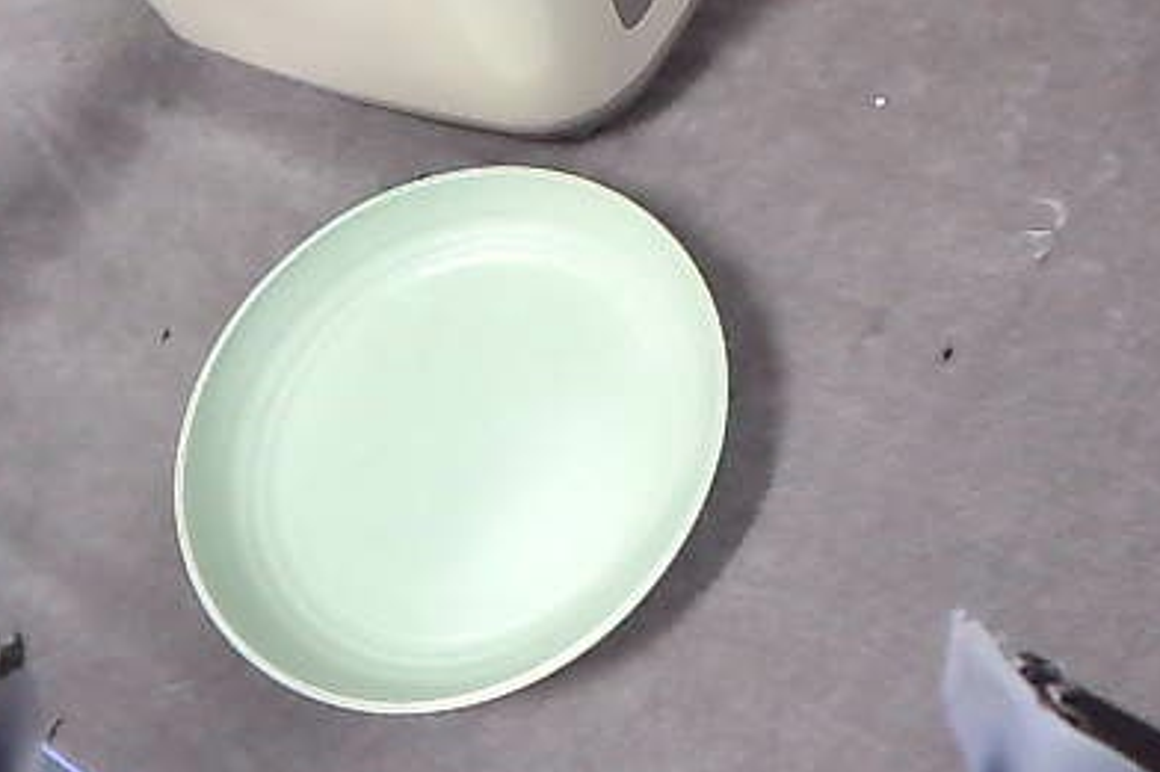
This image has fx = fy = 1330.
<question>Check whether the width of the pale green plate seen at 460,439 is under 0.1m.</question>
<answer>nope</answer>
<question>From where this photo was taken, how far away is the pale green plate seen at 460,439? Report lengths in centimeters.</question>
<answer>46.1</answer>
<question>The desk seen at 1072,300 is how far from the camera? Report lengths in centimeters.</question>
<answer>40.8</answer>
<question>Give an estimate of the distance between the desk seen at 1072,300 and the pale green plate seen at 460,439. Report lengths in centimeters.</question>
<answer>20.1</answer>
